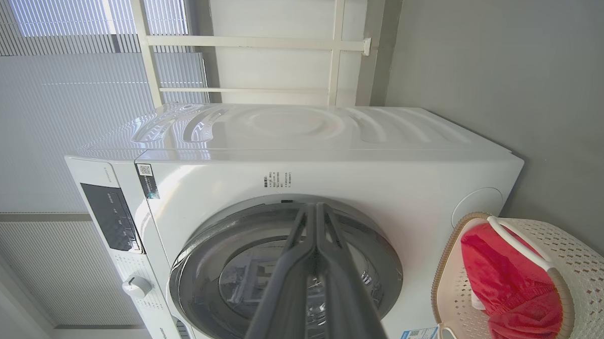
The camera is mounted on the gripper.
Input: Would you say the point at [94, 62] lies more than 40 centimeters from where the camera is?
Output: Yes
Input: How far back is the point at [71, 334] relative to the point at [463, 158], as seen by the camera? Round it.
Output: Approx. 134 centimeters
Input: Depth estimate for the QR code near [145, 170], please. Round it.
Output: Approx. 39 centimeters
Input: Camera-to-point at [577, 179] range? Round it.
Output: Approx. 35 centimeters
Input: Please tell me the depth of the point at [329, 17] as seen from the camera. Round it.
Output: Approx. 105 centimeters
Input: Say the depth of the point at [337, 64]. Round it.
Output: Approx. 108 centimeters
